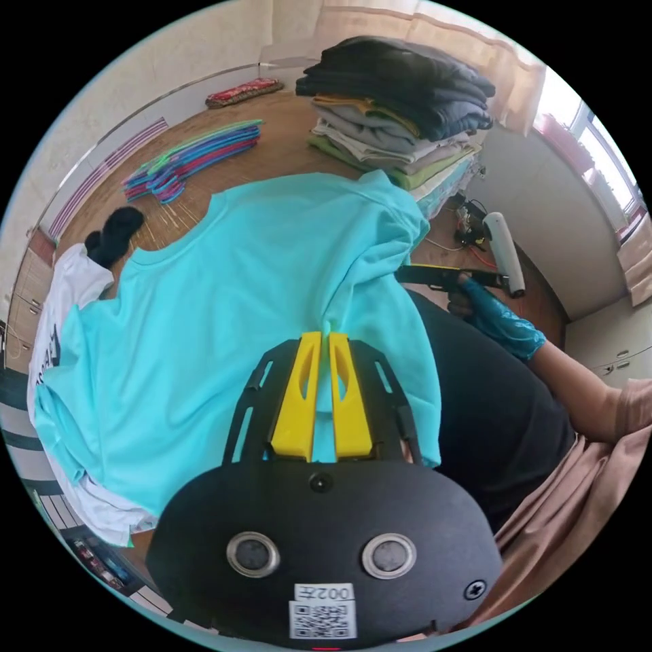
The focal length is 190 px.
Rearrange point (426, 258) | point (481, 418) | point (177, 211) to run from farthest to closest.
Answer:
point (426, 258) > point (177, 211) > point (481, 418)

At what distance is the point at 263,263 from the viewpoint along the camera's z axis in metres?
0.269

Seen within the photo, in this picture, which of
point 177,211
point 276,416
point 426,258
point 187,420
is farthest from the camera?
point 426,258

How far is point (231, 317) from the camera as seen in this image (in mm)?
248

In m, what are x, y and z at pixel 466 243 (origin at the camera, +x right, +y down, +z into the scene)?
(1.080, -0.695, 1.180)

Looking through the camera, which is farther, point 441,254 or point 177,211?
point 441,254

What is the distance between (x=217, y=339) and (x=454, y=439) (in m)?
0.325

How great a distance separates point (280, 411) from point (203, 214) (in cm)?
47.8

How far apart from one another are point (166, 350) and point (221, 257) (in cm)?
17.6

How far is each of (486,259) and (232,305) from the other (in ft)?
5.912

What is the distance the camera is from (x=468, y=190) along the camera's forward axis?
3.657 ft

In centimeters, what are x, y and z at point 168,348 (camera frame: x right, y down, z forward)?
(-25.1, 2.5, 23.5)

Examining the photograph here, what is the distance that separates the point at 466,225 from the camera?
46.83 inches

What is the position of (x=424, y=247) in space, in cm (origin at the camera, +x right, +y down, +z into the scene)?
(65.8, -58.7, 116.3)

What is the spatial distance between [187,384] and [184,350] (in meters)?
0.052

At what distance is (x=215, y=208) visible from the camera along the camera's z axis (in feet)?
1.001

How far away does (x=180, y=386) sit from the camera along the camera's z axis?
215mm

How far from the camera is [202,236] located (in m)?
0.289

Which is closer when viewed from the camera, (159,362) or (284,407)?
(284,407)

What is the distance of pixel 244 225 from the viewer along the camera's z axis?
0.291 meters

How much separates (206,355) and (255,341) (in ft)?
0.256

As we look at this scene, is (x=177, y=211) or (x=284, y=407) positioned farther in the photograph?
(x=177, y=211)

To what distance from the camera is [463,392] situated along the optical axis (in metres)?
0.188
